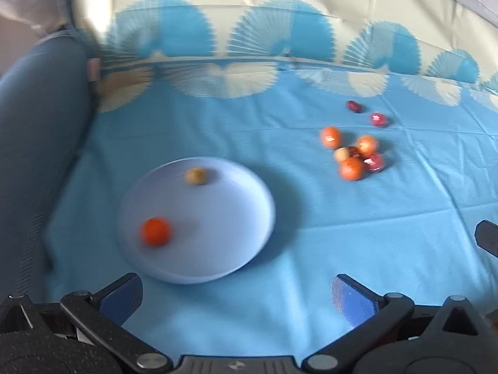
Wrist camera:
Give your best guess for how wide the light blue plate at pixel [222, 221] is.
0.203 m
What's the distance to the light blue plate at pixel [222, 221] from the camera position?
0.384 m
